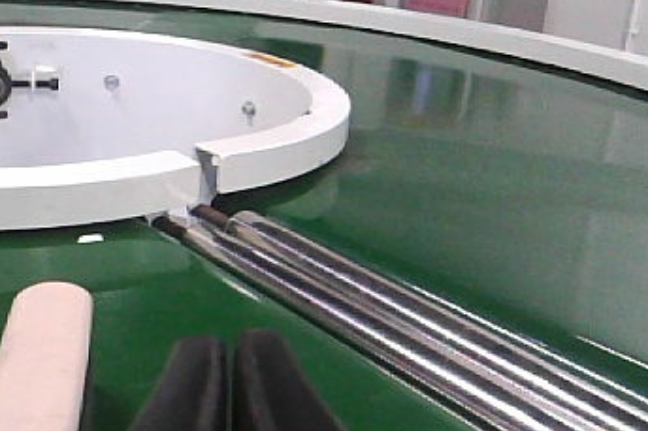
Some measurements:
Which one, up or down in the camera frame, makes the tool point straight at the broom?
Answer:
down
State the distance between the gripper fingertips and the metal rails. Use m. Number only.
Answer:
0.416
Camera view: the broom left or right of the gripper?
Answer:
left
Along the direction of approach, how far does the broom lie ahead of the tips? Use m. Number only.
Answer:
0.191
